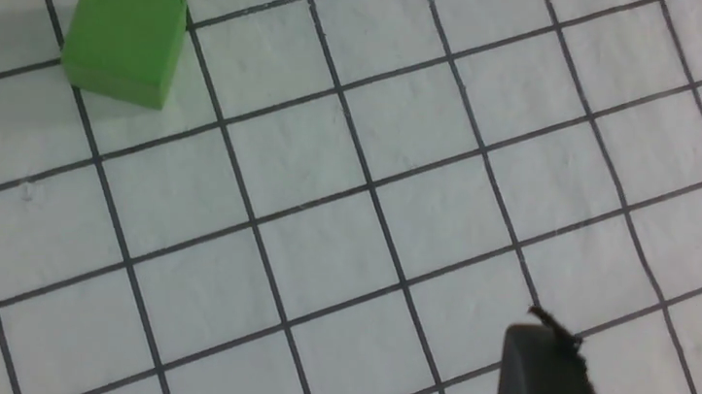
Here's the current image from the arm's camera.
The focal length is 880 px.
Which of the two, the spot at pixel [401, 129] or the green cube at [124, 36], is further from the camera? spot at pixel [401, 129]
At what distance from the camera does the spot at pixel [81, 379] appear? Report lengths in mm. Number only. 313
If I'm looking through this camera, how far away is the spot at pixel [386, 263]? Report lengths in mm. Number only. 344
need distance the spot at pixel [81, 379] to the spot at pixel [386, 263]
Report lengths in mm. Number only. 122
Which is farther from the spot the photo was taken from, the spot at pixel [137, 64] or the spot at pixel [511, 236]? spot at pixel [511, 236]
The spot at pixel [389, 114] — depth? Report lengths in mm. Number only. 355
